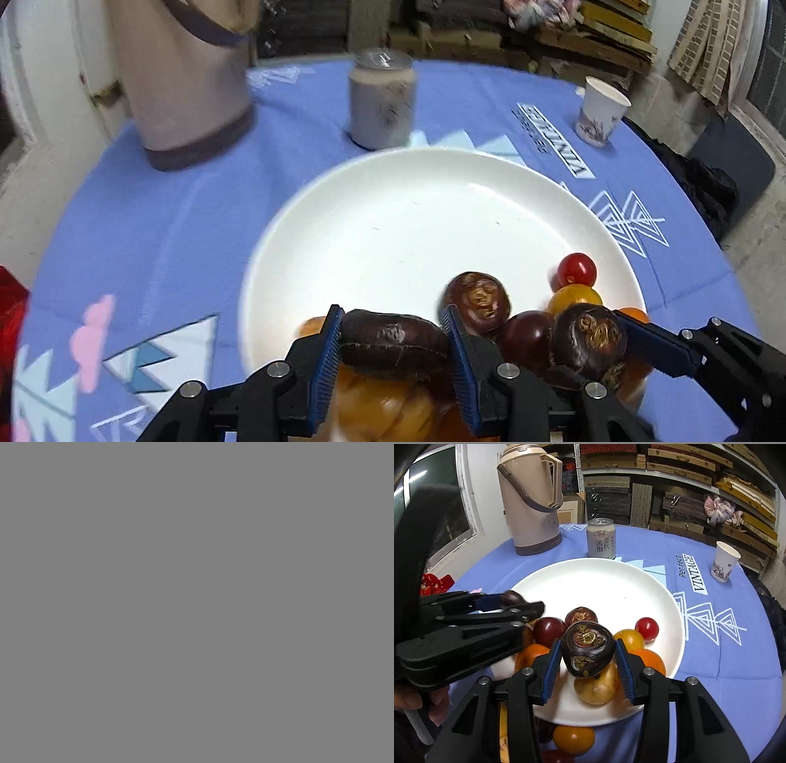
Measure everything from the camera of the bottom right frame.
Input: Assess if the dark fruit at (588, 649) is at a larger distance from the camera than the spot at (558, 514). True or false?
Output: False.
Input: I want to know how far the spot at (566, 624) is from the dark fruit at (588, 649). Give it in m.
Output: They're about 0.08 m apart.
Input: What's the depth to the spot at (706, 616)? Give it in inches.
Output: Approximately 8 in.
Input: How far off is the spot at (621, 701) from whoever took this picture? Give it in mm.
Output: Depth: 117 mm.
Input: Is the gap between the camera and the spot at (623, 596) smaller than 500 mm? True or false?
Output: True.
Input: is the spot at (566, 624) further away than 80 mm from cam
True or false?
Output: True.
